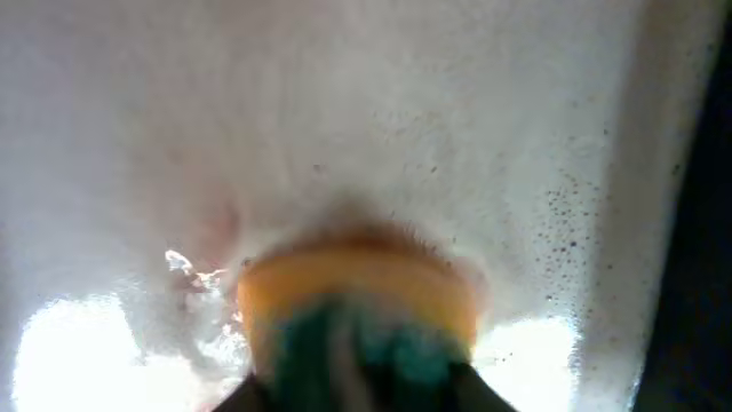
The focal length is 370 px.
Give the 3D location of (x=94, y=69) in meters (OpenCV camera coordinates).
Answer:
(-0.055, -0.028, 0.074)

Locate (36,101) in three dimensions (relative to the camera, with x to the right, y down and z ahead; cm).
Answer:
(-6.7, -2.1, 7.5)

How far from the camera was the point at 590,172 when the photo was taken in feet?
0.287

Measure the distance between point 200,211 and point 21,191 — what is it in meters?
0.038

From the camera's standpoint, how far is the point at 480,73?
0.079 m

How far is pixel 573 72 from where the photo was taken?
0.264 ft

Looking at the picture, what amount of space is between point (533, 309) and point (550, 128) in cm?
4.7

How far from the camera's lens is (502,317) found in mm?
98

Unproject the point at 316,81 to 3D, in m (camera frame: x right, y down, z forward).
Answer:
(-0.011, -0.026, 0.078)

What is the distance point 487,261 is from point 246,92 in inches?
2.70

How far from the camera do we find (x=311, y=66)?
0.251 feet

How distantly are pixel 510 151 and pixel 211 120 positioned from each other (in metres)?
0.066

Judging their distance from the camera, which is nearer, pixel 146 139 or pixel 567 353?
pixel 146 139

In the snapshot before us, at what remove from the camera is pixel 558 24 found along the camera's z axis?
78 millimetres

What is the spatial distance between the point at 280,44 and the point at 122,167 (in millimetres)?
44

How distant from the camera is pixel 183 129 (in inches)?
3.10

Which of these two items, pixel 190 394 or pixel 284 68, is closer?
pixel 284 68

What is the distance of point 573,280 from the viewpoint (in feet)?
0.316

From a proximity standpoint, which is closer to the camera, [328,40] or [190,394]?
[328,40]

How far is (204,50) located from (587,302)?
0.111 m

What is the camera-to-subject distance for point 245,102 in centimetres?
7.8
